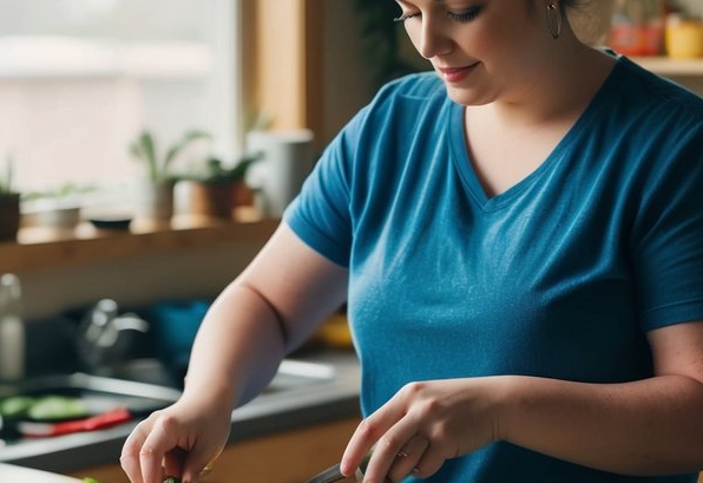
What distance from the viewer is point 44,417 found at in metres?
2.85

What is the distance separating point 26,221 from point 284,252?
139cm

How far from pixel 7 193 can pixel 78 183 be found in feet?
1.34

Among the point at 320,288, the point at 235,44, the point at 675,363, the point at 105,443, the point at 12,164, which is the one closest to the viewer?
the point at 675,363

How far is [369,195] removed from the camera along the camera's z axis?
78.8 inches

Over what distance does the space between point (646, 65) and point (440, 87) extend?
1.76 meters

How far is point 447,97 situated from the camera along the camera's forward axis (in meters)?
2.04

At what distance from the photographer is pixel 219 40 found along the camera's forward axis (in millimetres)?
3874

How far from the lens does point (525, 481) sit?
6.02 feet

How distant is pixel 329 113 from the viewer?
4019 millimetres

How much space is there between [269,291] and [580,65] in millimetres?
507

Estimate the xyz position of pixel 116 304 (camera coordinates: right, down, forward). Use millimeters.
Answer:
(-497, 132, 3415)

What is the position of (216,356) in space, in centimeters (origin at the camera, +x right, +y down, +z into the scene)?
(-16, 14, 197)

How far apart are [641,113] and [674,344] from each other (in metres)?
0.27

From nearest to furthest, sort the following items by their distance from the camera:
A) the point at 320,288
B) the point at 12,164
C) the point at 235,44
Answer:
the point at 320,288
the point at 12,164
the point at 235,44

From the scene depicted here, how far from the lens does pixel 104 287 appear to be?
343cm

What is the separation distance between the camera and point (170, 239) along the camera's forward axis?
11.5ft

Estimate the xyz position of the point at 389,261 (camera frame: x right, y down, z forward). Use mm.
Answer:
(46, 24, 1947)

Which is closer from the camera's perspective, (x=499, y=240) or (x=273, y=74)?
(x=499, y=240)

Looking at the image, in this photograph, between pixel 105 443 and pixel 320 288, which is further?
pixel 105 443

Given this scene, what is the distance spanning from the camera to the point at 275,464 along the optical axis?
302 centimetres

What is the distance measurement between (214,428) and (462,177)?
415 mm

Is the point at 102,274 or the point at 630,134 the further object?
the point at 102,274
